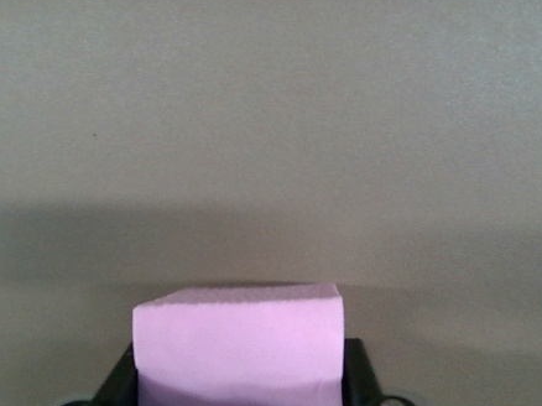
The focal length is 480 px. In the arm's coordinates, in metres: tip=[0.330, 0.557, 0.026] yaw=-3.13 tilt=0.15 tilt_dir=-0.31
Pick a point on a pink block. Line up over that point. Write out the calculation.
Pink block: pixel (238, 379)
Where the gripper would land: (247, 357)
Error right in the image: about 0.006 m
Error up in the image: about 0.011 m (measured in the arm's xy plane; from this camera angle, the point appears below the landing spot)
Image right, in the arm's axes = (cos(yaw), sin(yaw)) = (cos(-3.13), sin(-3.13)) = (-1.000, -0.012)
Image up, in the arm's axes = (-sin(yaw), cos(yaw)) = (0.012, -1.000)
Move = error right * image right + error up * image up = 0.006 * (-1.000, -0.012) + 0.011 * (0.012, -1.000) = (-0.006, -0.011) m
New position = tip + move = (0.330, 0.557) + (-0.006, -0.011) = (0.324, 0.546) m
Distance to move = sqrt((-0.006)^2 + (-0.011)^2) = 0.013 m
Lined up already (within 0.02 m)? 0.013 < 0.02, so yes
